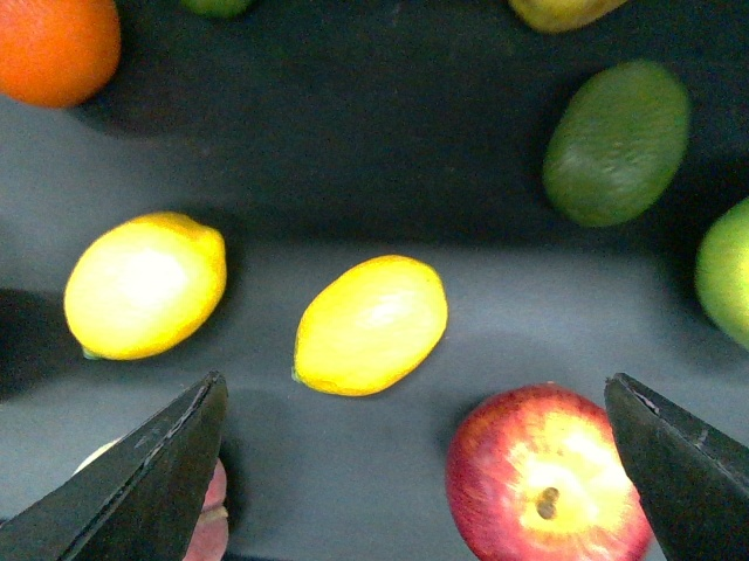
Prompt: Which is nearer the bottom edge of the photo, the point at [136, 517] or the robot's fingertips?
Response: the point at [136, 517]

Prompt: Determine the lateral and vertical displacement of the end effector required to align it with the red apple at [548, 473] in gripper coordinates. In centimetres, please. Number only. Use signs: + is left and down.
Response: [-5.6, 7.5]

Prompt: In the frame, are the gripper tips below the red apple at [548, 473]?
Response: no

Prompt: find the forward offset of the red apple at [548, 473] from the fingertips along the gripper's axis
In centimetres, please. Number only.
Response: 3.7

